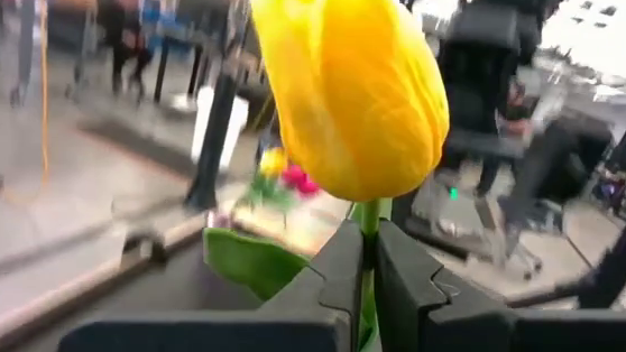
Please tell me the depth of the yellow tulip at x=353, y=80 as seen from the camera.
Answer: 0.09 meters from the camera.
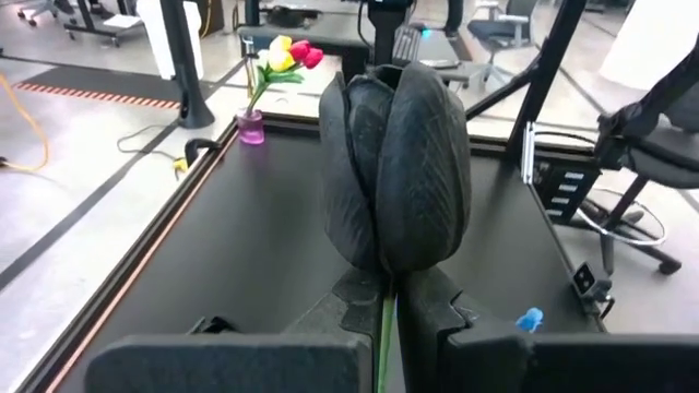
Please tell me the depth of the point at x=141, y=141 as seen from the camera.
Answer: 2.37 meters from the camera.
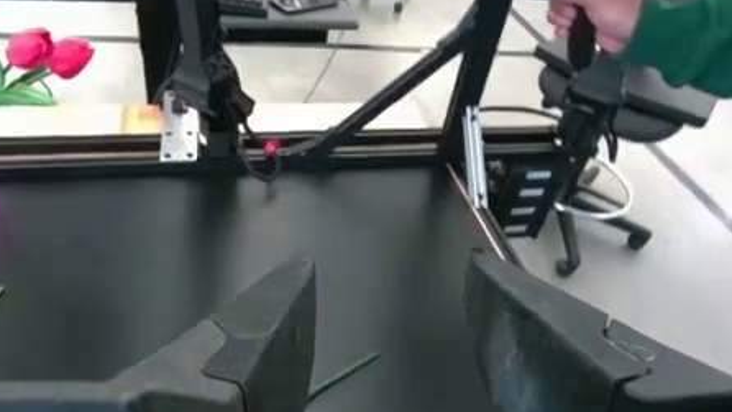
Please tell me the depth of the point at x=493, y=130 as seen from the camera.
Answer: 0.92 meters from the camera.
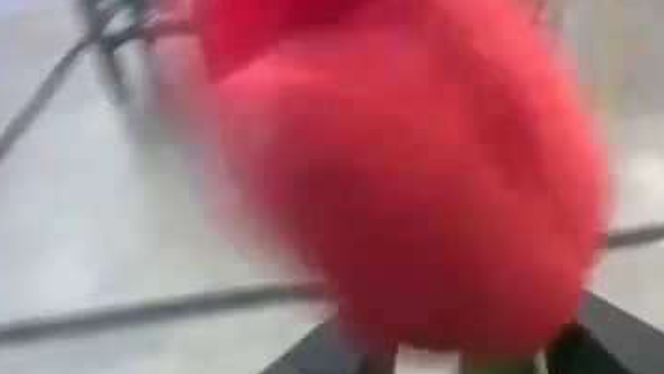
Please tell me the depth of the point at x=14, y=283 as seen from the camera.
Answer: 1.93 meters from the camera.
